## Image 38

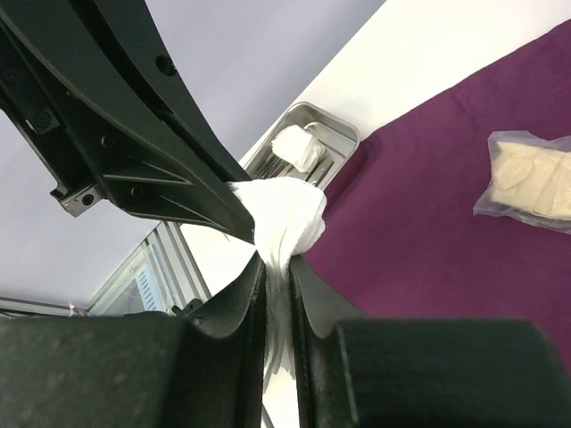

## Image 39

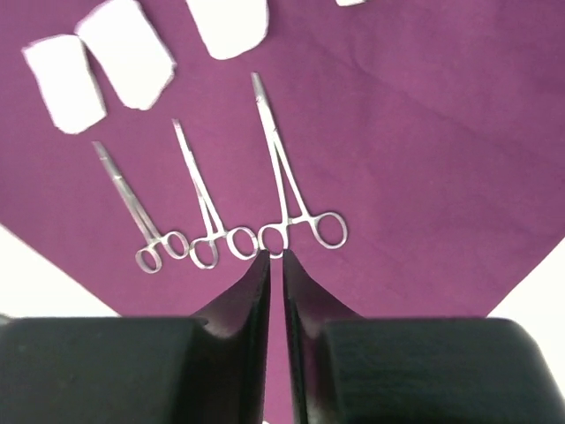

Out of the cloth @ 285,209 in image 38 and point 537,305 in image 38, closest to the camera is the cloth @ 285,209 in image 38.
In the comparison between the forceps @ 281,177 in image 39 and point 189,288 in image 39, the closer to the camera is the forceps @ 281,177 in image 39.
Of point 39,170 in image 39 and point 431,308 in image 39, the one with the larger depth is point 39,170 in image 39.
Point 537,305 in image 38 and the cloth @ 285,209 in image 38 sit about 12.6 in from each other.
